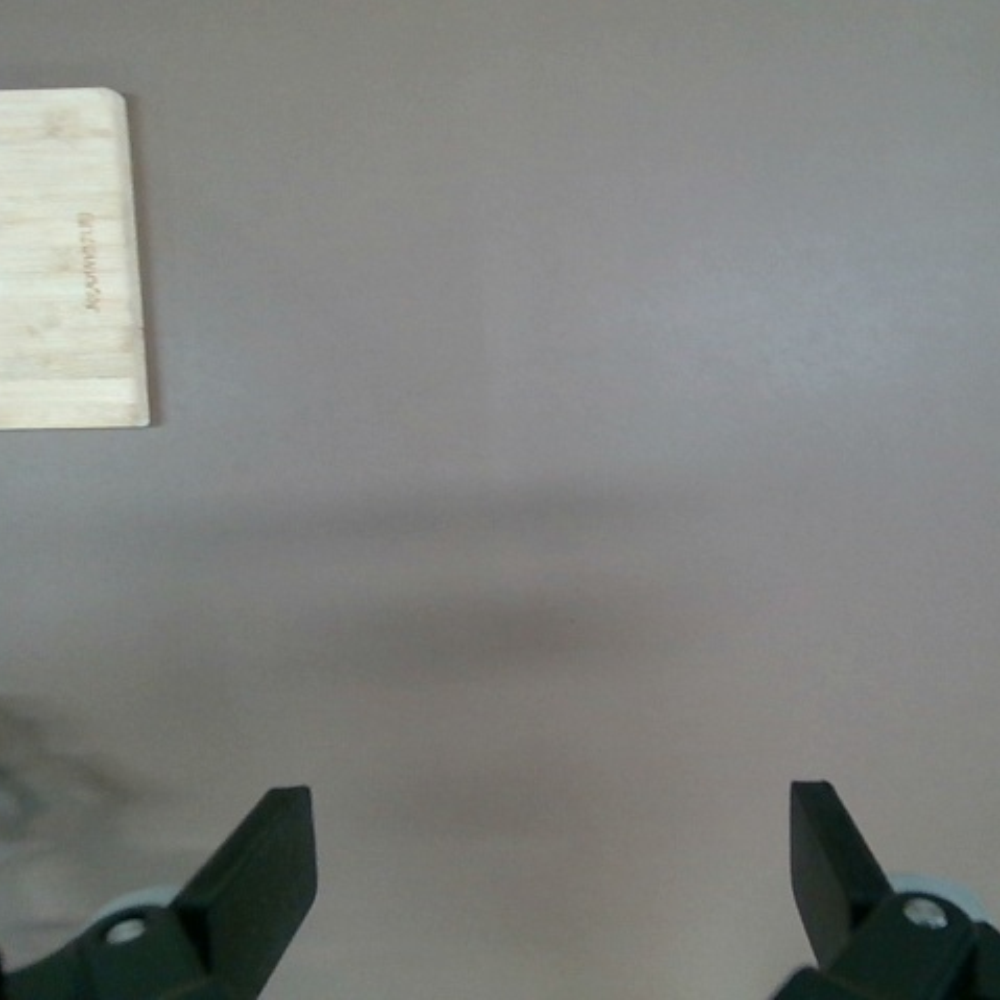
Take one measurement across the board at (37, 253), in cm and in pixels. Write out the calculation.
Physical span ≈ 24.2 cm
Endpoints: (35, 89), (41, 425)
Span in pixels = √((41 − 35)² + (425 − 89)²) = 336 px
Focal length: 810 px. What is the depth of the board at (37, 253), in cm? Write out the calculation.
Depth = focal length × physical span / span in pixels = 810 × 24.2 / 336 = 58.3 cm
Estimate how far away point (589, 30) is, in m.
0.56
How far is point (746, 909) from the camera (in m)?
0.63
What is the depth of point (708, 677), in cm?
60.8
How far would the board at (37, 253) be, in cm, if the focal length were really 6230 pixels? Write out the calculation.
Depth = focal length × physical span / span in pixels = 6230 × 24.2 / 336 = 448.7 cm
